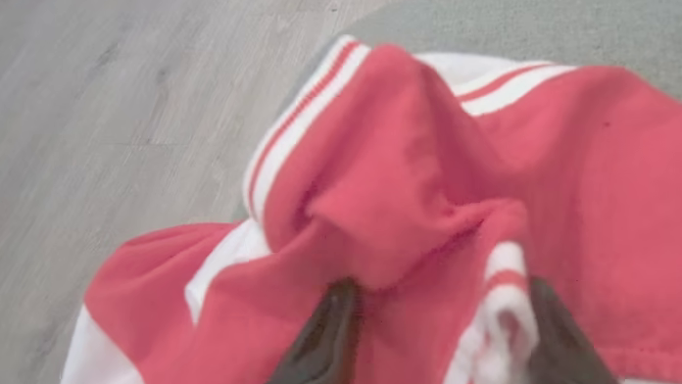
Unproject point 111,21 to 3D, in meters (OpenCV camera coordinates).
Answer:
(-0.474, -0.355, 1.155)

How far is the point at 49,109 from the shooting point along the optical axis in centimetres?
104.8

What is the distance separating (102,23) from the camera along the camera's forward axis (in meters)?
1.161

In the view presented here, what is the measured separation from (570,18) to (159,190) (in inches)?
28.23

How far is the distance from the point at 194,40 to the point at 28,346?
59.6cm

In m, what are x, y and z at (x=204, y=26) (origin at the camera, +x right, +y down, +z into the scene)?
(-0.254, -0.313, 1.025)

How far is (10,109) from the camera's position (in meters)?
1.096

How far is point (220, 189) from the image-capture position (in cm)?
76.9

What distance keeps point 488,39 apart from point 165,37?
0.945 metres

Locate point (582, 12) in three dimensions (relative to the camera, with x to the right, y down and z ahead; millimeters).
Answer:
(109, -83, 211)

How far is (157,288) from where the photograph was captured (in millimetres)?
171

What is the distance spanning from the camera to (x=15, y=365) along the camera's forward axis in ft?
2.385

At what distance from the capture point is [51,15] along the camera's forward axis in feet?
4.135

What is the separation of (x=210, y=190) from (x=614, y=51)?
0.664m

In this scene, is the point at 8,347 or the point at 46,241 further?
the point at 46,241

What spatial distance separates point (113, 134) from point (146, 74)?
0.140 metres

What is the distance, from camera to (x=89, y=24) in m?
1.179

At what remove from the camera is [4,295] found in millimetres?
812

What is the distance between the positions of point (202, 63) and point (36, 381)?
1.901 feet
